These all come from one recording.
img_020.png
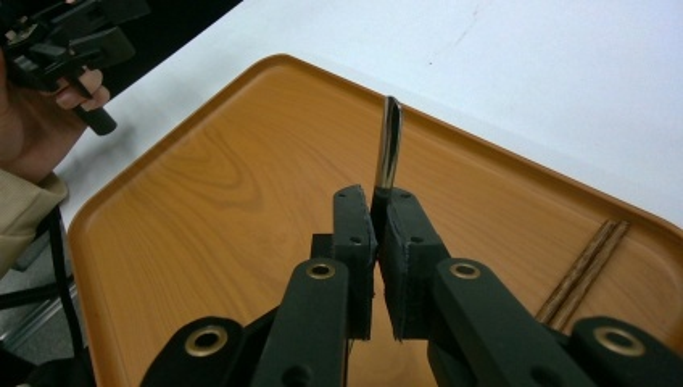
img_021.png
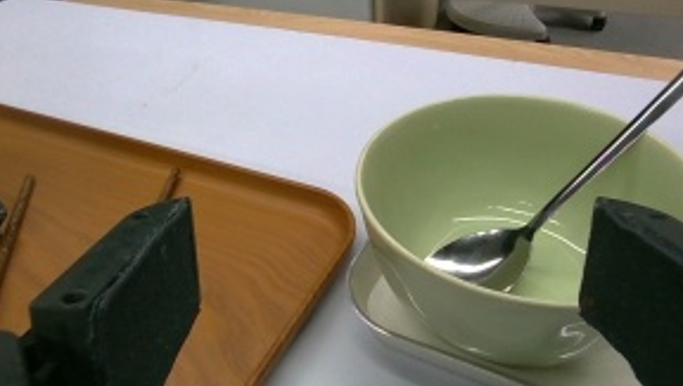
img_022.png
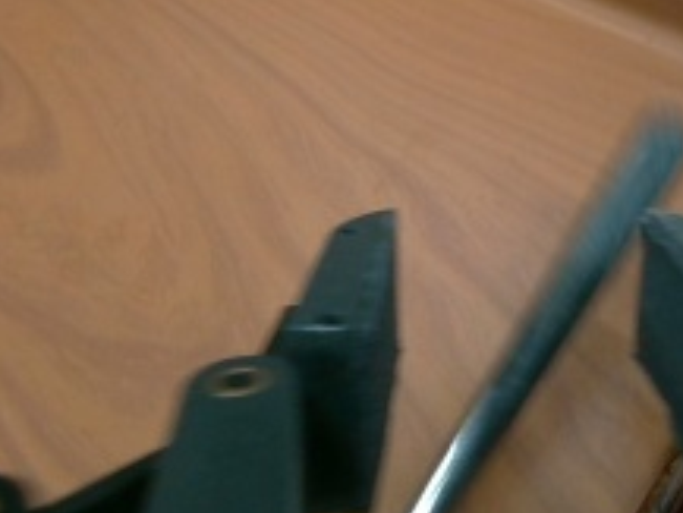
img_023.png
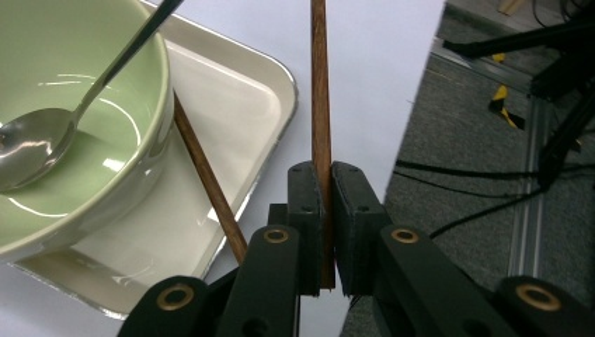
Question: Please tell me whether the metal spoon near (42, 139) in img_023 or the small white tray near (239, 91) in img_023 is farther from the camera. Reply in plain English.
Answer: My answer is the small white tray.

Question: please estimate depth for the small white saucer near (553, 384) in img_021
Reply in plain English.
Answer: Approximately 186 millimetres.

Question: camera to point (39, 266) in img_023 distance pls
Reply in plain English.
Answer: Roughly 127 millimetres.

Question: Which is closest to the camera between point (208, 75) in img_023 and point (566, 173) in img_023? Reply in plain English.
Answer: It's point (208, 75) in img_023.

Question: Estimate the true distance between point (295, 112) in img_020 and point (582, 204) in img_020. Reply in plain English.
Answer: They're about 223 millimetres apart.

